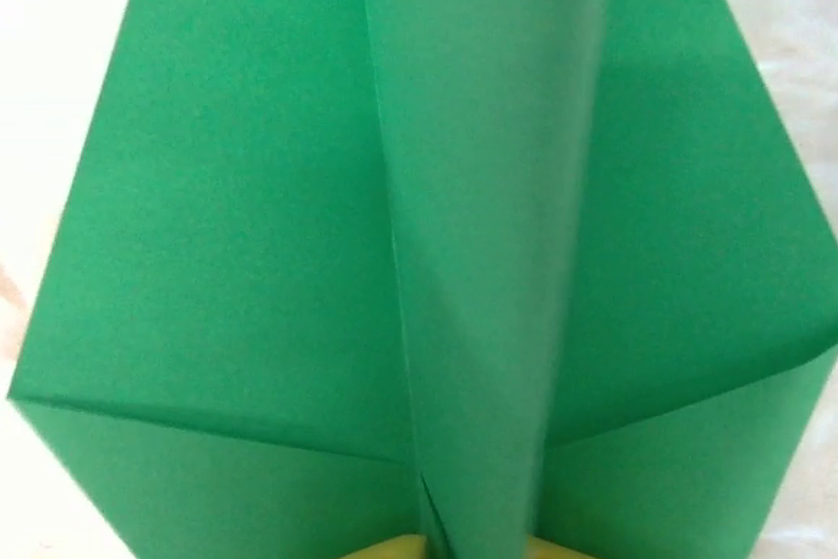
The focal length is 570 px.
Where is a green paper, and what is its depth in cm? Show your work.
Position in the image: (386, 240)
Edges: (72, 189), (810, 408)
Span in the image = sqrt((810 - 72)^2 + (408 - 189)^2) = 770 px
True span ≈ 12.0 cm
Distance from the camera = focal length * true span / span in the image = 570 * 12.0 / 770 = 8.9 cm
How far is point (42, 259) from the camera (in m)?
0.09
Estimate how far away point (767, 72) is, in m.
0.09
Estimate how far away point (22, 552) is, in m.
0.10
